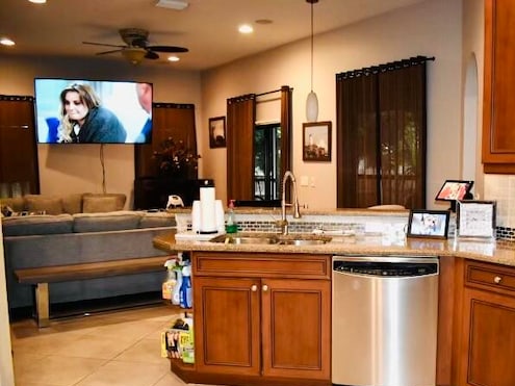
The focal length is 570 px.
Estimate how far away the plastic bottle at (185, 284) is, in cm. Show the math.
Endpoints: (185, 264), (186, 308)
Physical size ≈ 27.5 cm
Size in pixels = √((186 − 185)² + (308 − 264)²) = 44 px
Depth = focal length × physical size ÷ size in pixels = 570 × 27.5 ÷ 44 = 356.2 cm
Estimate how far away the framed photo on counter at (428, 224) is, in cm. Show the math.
Endpoints: (408, 224), (449, 224)
Physical size ≈ 26.0 cm
Size in pixels = 449 − 408 = 41 px
Depth = focal length × physical size ÷ size in pixels = 570 × 26.0 ÷ 41 = 361.5 cm
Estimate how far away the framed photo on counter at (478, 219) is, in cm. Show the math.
Endpoints: (456, 219), (495, 219)
Physical size ≈ 24.3 cm
Size in pixels = 495 − 456 = 39 px
Depth = focal length × physical size ÷ size in pixels = 570 × 24.3 ÷ 39 = 355.2 cm
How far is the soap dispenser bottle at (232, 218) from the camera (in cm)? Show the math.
Endpoints: (231, 199), (231, 233)
Physical size ≈ 23.7 cm
Size in pixels = 233 − 199 = 34 px
Depth = focal length × physical size ÷ size in pixels = 570 × 23.7 ÷ 34 = 397.3 cm
